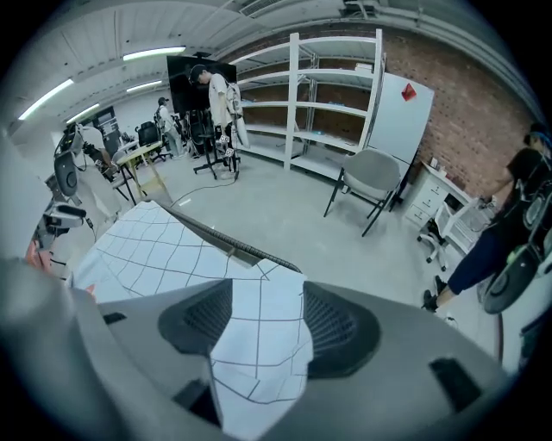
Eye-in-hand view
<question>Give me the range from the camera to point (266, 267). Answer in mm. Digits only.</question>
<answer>243</answer>
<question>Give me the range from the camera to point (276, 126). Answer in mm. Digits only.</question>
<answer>2106</answer>
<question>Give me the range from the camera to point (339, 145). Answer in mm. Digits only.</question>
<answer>1328</answer>
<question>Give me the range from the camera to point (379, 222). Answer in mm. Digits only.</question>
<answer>1232</answer>
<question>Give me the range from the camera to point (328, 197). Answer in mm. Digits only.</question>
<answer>1524</answer>
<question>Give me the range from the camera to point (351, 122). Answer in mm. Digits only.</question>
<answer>1462</answer>
